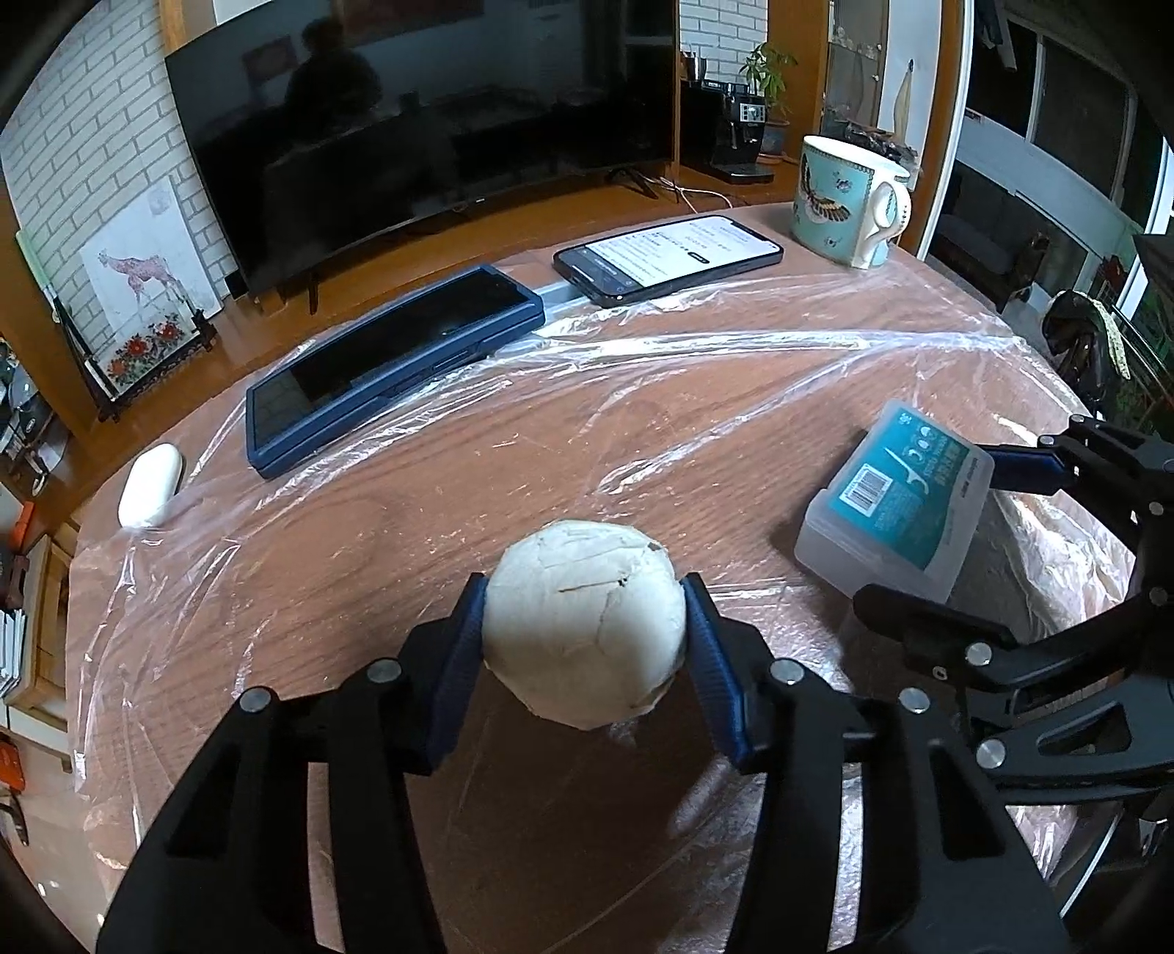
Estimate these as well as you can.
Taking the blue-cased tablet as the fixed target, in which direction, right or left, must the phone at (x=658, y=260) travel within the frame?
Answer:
left
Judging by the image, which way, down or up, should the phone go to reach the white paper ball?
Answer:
down
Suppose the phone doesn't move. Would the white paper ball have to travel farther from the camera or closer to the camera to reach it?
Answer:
farther
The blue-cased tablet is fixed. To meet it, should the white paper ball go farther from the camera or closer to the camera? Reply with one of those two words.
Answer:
farther
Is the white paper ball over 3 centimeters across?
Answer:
yes
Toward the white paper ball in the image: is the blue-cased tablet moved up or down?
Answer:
down
